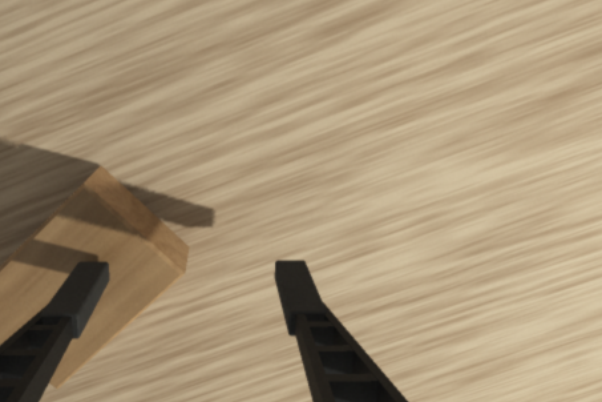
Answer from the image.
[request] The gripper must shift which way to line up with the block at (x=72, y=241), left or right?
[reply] left
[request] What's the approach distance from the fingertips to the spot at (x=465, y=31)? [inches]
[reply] Roughly 0.9 in.
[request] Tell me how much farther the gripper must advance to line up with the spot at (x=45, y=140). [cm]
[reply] That'd be 2.6 cm.
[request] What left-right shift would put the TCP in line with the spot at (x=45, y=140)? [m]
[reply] From here, 0.055 m to the left.
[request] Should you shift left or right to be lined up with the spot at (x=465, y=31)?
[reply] right
